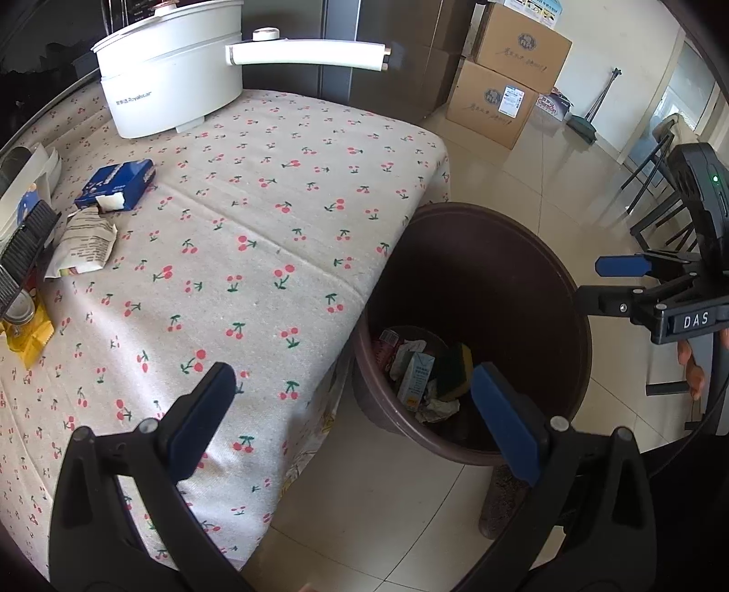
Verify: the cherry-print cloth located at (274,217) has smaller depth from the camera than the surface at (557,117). yes
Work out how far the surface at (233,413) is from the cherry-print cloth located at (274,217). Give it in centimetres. approximately 14.1 cm
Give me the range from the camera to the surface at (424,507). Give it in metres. approximately 0.356 m
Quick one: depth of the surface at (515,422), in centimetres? approximately 6.8 cm
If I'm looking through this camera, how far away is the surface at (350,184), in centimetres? approximately 23.2 cm
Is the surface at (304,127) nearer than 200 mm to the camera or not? no
